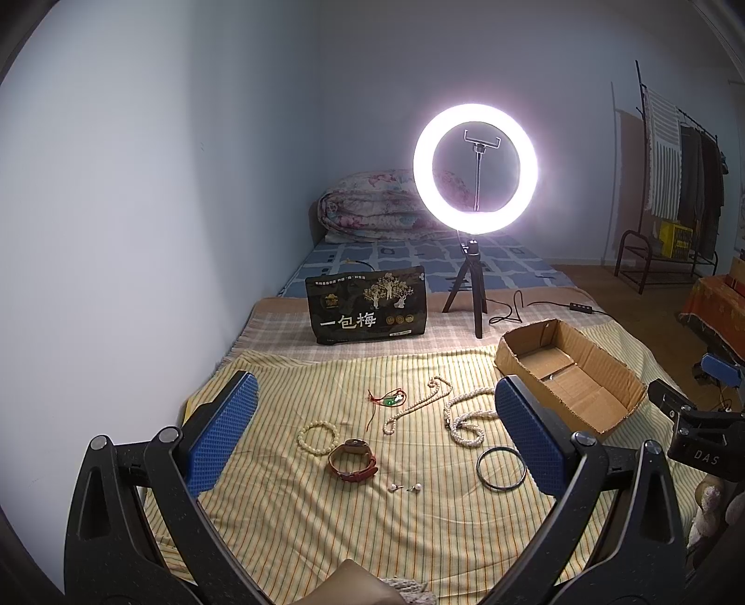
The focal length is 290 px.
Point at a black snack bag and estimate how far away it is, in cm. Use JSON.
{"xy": [373, 305], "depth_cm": 57.3}
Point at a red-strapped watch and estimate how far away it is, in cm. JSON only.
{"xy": [353, 446], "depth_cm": 34.0}
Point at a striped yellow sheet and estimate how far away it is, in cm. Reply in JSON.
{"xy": [291, 521], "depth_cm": 24.8}
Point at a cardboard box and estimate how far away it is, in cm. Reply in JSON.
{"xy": [570, 374], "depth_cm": 42.5}
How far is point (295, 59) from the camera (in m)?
0.890
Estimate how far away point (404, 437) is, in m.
0.369
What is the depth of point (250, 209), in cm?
69.3
